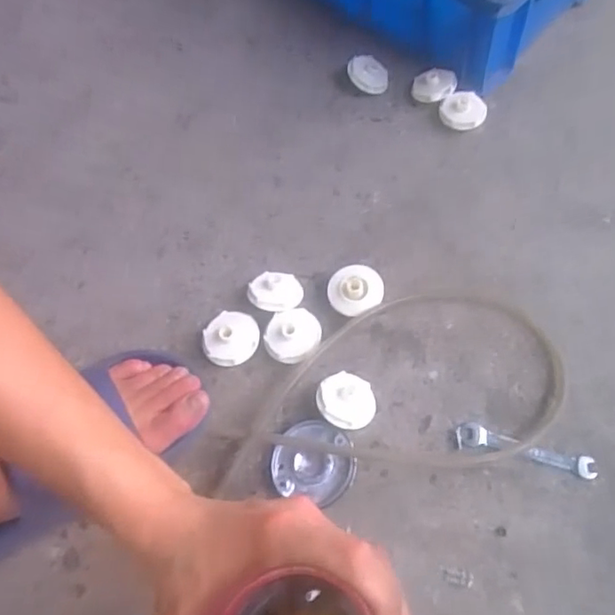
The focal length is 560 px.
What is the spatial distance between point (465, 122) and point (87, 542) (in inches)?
22.79

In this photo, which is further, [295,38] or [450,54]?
[295,38]

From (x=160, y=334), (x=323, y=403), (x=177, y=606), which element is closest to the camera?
(x=177, y=606)

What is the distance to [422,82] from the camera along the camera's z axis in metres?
0.665

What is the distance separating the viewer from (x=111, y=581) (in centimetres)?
52.3

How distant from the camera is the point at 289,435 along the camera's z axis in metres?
0.513

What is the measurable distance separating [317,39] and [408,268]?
384mm

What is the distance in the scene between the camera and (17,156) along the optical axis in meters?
0.728

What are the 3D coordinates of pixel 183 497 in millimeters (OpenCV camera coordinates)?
(-71, 109, 346)

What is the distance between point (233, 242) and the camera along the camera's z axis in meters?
0.629

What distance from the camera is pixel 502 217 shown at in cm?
60.2

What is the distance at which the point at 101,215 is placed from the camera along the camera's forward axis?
2.206ft

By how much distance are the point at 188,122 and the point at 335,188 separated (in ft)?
0.738

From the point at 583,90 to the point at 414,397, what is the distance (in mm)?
465

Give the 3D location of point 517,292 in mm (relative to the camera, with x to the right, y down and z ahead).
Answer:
(219, -17, 566)

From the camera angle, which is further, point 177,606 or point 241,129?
point 241,129

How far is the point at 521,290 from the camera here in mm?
567

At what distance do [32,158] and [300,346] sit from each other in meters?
0.446

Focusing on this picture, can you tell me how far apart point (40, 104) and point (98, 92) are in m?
0.075

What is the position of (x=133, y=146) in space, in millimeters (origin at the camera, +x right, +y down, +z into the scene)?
(-217, -205, 708)

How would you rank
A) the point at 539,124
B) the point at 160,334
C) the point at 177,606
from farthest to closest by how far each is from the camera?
the point at 539,124
the point at 160,334
the point at 177,606

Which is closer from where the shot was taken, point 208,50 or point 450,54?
point 450,54

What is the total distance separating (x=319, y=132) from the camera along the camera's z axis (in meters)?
0.685
